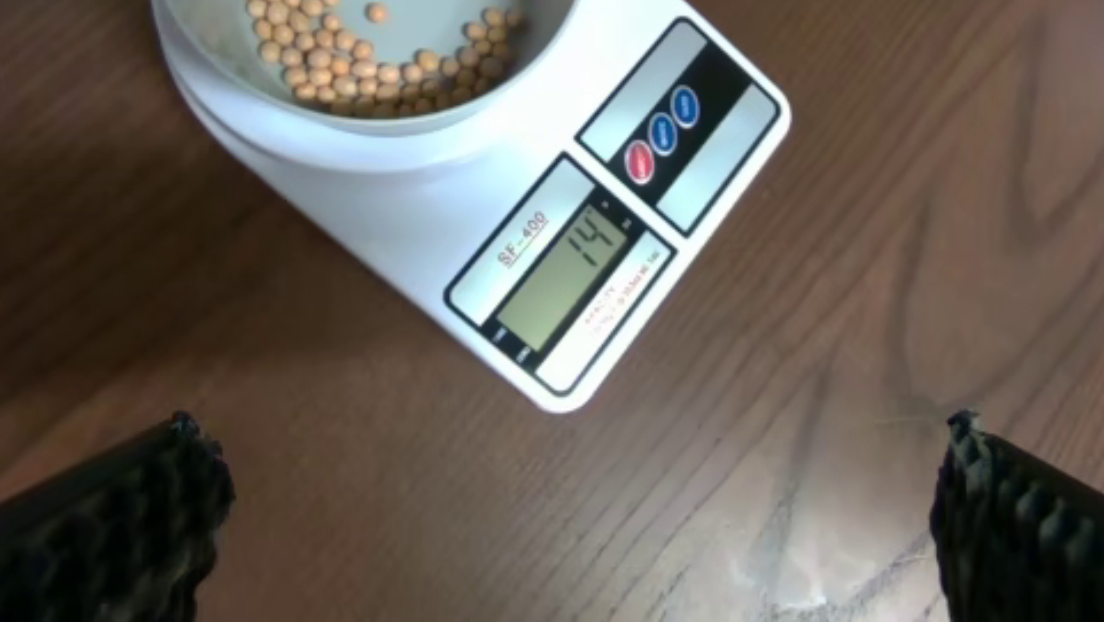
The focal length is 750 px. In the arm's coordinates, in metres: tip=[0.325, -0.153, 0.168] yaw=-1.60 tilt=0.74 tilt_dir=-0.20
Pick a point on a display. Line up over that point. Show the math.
Display: pixel (588, 246)
Where the gripper would land: (506, 436)
Error right in the picture ≈ 0.025 m
Error up in the picture ≈ 0.066 m
Picture right, in the arm's axes = (cos(yaw), sin(yaw)) = (cos(-1.60), sin(-1.60)) = (-0.029, -1.000)
Picture up, in the arm's axes = (-sin(yaw), cos(yaw)) = (1.000, -0.029)
Move = error right × picture right + error up × picture up = 0.025 × (-0.029, -1.000) + 0.066 × (1.000, -0.029) = (0.065, -0.027) m
Target = tip + move = (0.325, -0.153) + (0.065, -0.027) = (0.390, -0.180) m
Distance to move = √(0.065² + (-0.027)²) = 0.070 m
Already lined up (within 0.02 m)? 0.070 ≥ 0.02, so no
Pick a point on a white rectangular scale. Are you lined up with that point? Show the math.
White rectangular scale: pixel (538, 239)
Where the gripper would land: (506, 436)
Error right in the picture ≈ 0.007 m
Error up in the picture ≈ 0.066 m
Picture right, in the arm's axes = (cos(yaw), sin(yaw)) = (cos(-1.60), sin(-1.60)) = (-0.029, -1.000)
Picture up, in the arm's axes = (-sin(yaw), cos(yaw)) = (1.000, -0.029)
Move = error right × picture right + error up × picture up = 0.007 × (-0.029, -1.000) + 0.066 × (1.000, -0.029) = (0.066, -0.009) m
Target = tip + move = (0.325, -0.153) + (0.066, -0.009) = (0.391, -0.162) m
Distance to move = √(0.066² + (-0.009)²) = 0.067 m
Lined up (within 0.02 m)? 0.067 ≥ 0.02, so no
